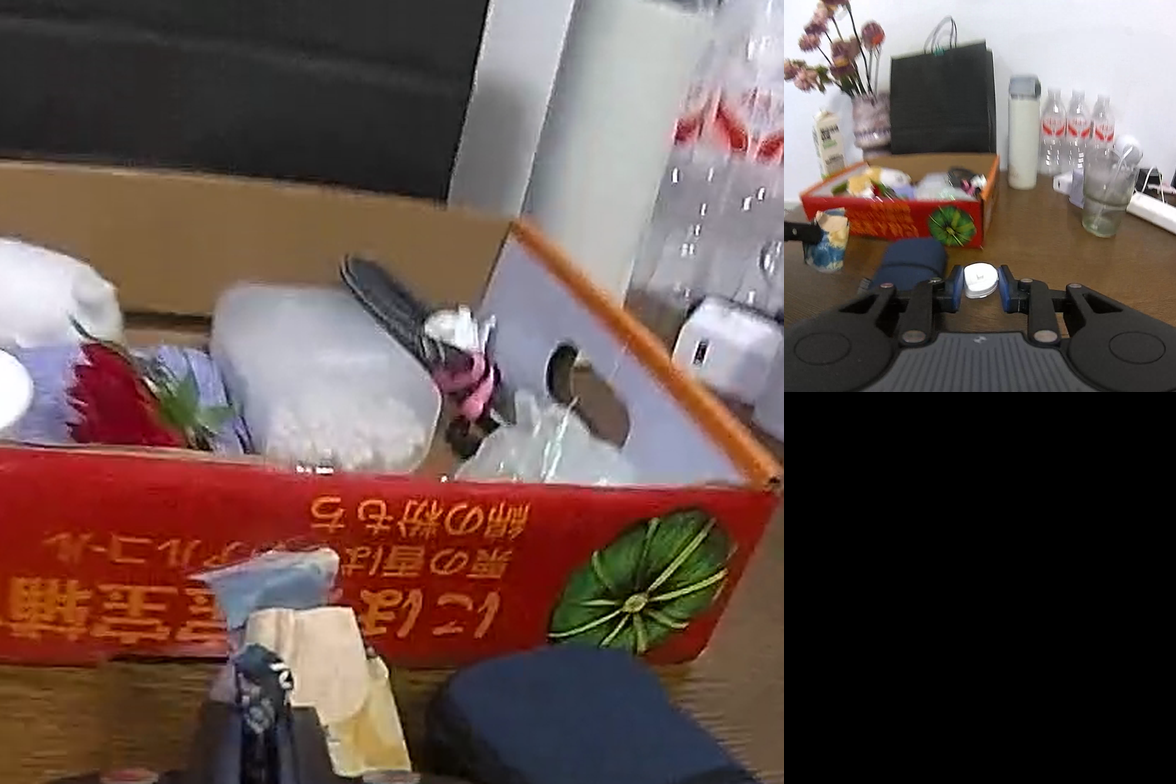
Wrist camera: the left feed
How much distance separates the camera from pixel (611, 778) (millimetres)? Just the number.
231
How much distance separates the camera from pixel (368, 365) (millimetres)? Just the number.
377
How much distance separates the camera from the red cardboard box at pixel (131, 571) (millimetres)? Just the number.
252
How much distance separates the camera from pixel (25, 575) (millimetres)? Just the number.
245
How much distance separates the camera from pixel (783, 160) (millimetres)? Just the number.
617
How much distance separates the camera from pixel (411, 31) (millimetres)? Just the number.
470
